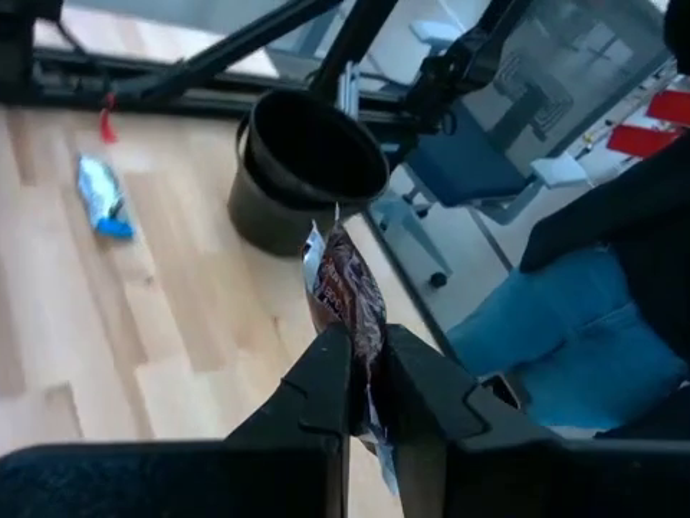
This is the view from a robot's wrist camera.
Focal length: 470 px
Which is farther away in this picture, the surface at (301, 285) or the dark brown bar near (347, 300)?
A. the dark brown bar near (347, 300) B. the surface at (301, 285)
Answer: B.
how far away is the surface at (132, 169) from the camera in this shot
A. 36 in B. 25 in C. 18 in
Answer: C.
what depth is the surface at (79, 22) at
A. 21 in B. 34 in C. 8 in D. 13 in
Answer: A.
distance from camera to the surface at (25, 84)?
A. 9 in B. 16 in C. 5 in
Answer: B.
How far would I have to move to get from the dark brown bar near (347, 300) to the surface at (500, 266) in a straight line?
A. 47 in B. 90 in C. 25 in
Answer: B.
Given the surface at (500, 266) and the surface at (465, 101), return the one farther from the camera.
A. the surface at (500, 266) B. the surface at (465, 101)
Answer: A.
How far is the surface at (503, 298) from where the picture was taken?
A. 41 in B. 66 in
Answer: A.
